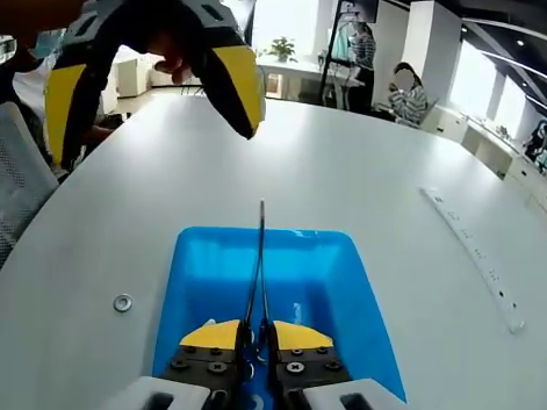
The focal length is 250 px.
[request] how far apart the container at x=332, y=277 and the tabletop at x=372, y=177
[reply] 25.1 centimetres.
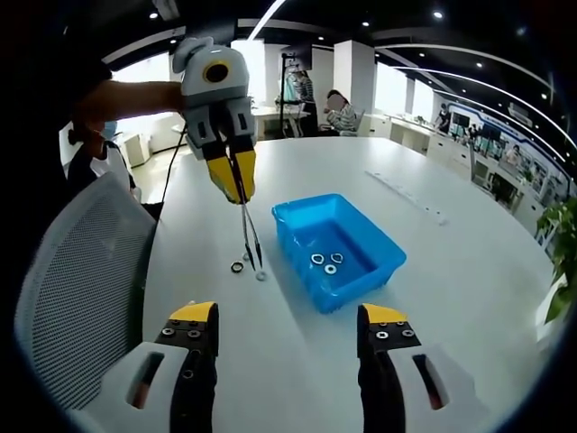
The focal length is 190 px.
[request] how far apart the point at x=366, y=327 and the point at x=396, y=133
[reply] 347.4 centimetres.
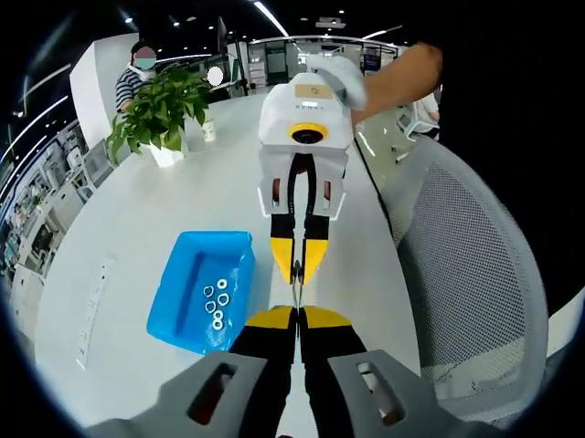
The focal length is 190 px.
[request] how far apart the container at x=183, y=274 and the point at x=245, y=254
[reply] 11.6 centimetres.
